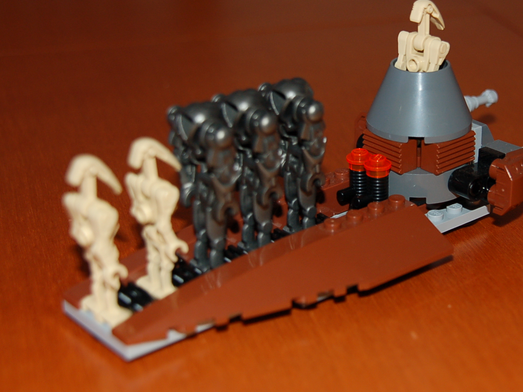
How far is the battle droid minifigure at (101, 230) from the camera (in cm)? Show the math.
Edge pixels: (89, 153), (102, 322)
Physical size ≈ 4.1 cm
Apparent size = √((102 − 89)² + (322 − 153)²) = 169 px
Focal length ≈ 1210 px
Depth = focal length × physical size / apparent size = 1210 × 4.1 / 169 = 29.4 cm
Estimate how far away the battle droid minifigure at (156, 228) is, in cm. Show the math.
Edge pixels: (148, 137), (164, 297)
Physical size ≈ 4.1 cm
Apparent size = √((164 − 148)² + (297 − 137)²) = 161 px
Depth = focal length × physical size / apparent size = 1210 × 4.1 / 161 = 30.8 cm
